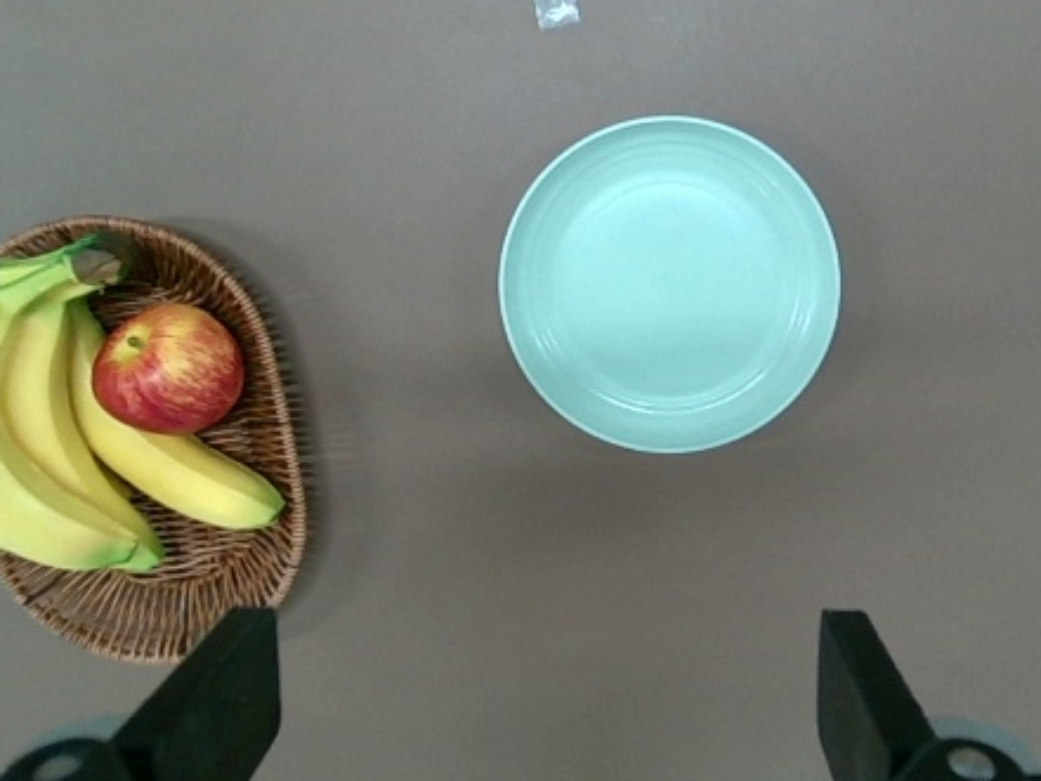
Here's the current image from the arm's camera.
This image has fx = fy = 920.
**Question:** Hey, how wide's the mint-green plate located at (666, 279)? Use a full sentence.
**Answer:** The physical width of the mint-green plate located at (666, 279) comes out to 0.196m.

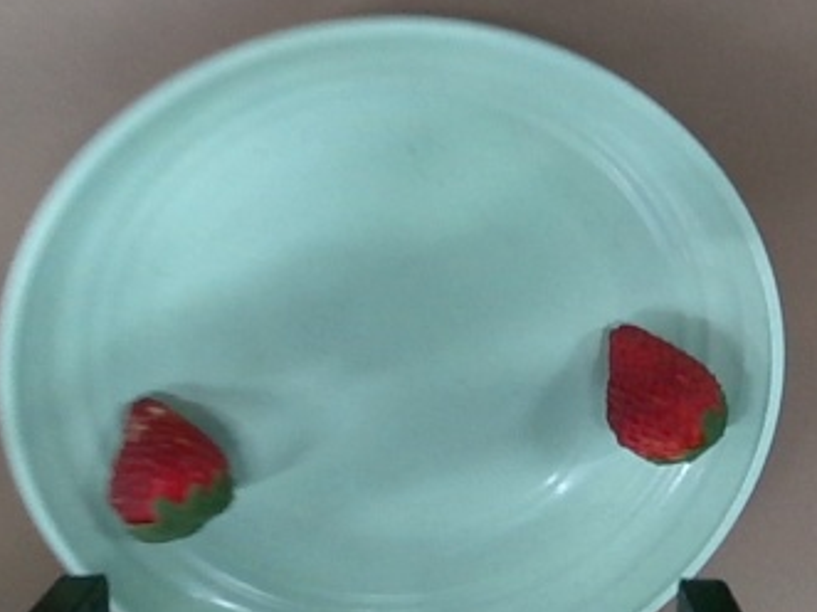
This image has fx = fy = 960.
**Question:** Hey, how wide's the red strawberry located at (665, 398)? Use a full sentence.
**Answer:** The physical width of the red strawberry located at (665, 398) comes out to 0.029m.

